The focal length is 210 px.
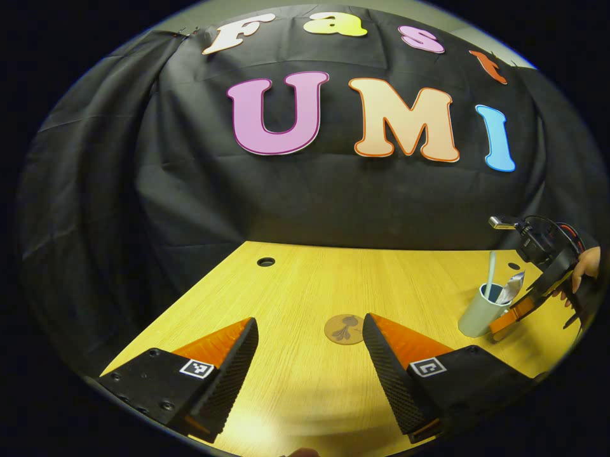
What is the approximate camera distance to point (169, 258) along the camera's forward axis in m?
0.682

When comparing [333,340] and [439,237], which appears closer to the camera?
[333,340]

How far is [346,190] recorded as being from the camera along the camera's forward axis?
22.68 inches

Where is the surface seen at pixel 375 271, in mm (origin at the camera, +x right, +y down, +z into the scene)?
(190, 134, 518)

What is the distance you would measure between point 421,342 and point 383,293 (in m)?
0.372

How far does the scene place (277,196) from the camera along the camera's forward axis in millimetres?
603

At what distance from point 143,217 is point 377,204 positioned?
0.838m

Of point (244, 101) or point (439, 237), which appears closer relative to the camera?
point (244, 101)

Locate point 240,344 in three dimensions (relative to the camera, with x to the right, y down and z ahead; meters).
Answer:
(-0.039, 0.077, 0.097)

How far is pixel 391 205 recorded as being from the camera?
0.579m

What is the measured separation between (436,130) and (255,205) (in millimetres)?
634

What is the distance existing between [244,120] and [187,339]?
0.635 meters

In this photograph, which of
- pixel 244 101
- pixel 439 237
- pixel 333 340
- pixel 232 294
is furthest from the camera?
pixel 439 237

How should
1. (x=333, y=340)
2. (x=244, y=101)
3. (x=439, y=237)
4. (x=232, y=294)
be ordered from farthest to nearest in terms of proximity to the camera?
(x=439, y=237), (x=244, y=101), (x=232, y=294), (x=333, y=340)

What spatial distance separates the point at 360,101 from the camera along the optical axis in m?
0.456

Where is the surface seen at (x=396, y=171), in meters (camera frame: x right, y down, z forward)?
(0.265, -0.193, 0.532)

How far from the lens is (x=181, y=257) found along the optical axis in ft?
2.234

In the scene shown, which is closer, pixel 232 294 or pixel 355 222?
pixel 232 294

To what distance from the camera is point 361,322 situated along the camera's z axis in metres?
0.337

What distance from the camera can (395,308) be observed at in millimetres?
375

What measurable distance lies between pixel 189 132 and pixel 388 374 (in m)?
0.759

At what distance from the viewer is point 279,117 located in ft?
1.642

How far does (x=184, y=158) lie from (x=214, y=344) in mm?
669
